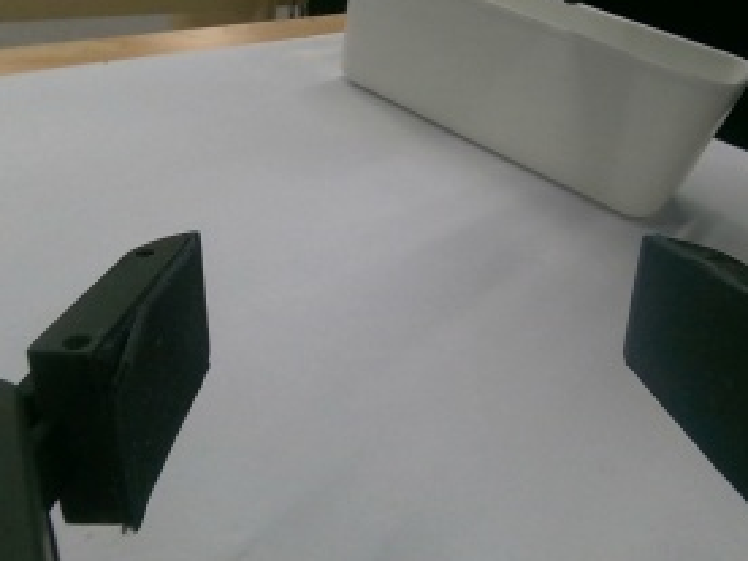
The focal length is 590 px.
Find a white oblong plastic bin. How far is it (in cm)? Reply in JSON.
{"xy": [584, 93], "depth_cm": 35.6}
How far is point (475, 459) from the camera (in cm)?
20.8
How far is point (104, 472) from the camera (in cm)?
6.7
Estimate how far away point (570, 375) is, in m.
0.251
